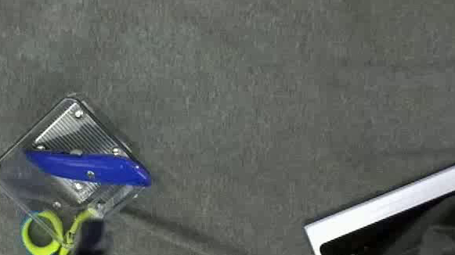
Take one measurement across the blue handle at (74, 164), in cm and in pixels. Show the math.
Actual size ≈ 11.2 cm
Edges: (29, 160), (149, 173)
Size in the image = √((149 - 29)² + (173 - 160)²) = 121 px
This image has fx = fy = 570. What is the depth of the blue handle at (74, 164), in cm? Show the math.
Depth = focal length · actual size / size in the image = 570 · 11.2 / 121 = 52.8 cm
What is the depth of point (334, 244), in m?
0.563
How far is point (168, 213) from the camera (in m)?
0.572
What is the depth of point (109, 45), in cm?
51.6
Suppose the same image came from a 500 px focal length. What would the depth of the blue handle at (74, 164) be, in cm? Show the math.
Depth = focal length · actual size / size in the image = 500 · 11.2 / 121 = 46.3 cm
